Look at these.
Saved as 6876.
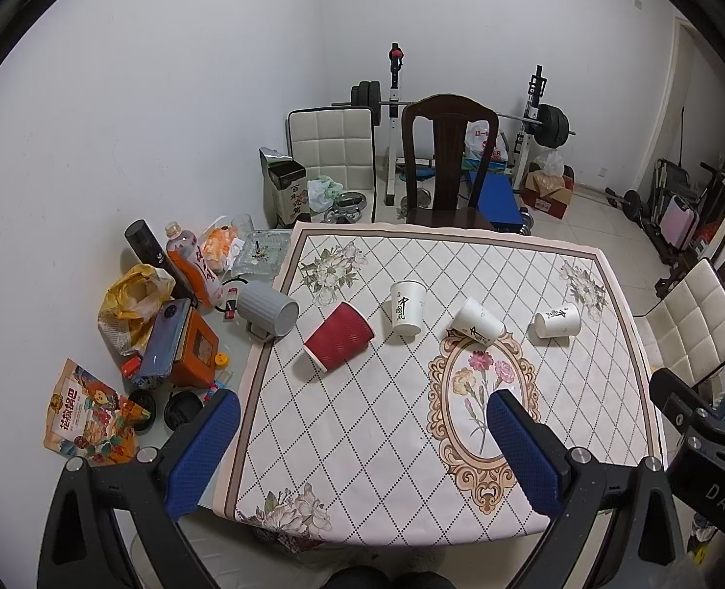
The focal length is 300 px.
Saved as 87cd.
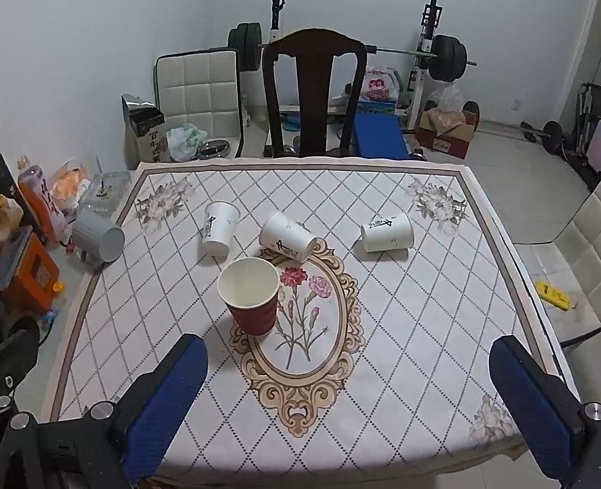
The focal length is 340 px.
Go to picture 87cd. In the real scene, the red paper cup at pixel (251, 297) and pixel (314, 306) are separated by 13.5 centimeters, point to point.
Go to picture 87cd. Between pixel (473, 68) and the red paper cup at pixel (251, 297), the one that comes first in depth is the red paper cup at pixel (251, 297).
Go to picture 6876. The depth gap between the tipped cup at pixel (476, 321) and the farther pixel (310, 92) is 97.7 centimeters.
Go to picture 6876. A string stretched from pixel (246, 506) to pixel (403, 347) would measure 39.9 centimeters.
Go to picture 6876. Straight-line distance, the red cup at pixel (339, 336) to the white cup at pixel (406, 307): 13.1 centimeters.
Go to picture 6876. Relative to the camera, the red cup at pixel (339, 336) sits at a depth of 49.3 centimeters.
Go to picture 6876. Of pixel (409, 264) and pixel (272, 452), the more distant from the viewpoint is pixel (409, 264).
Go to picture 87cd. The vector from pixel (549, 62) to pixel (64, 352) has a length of 338.0 centimeters.
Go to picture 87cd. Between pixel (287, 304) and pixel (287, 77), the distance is 220.9 centimeters.
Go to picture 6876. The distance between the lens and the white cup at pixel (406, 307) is 53.2 centimeters.
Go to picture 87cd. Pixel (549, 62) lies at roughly 199.9 centimeters from the camera.
